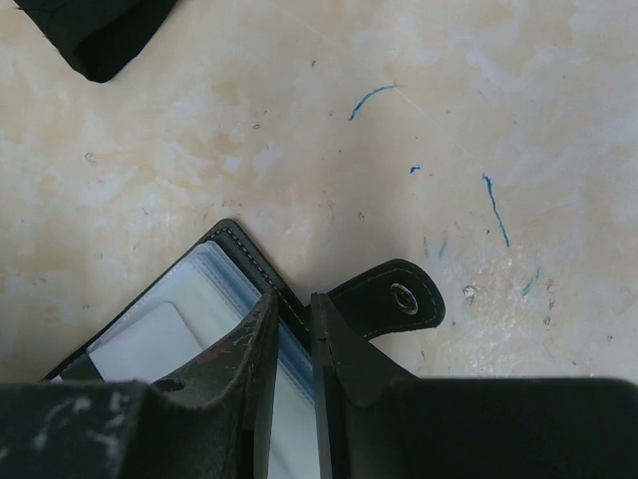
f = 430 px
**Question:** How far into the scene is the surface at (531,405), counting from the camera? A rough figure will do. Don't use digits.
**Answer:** three centimetres

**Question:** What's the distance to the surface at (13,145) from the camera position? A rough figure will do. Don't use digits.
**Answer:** seventeen centimetres

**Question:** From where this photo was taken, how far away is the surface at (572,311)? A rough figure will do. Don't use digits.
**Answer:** fourteen centimetres

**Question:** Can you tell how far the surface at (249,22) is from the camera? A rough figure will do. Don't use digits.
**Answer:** fifteen centimetres

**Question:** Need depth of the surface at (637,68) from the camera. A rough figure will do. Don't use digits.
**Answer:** thirteen centimetres

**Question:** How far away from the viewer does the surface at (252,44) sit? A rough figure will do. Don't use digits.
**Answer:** fifteen centimetres

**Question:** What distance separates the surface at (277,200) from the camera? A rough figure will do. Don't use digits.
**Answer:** fifteen centimetres

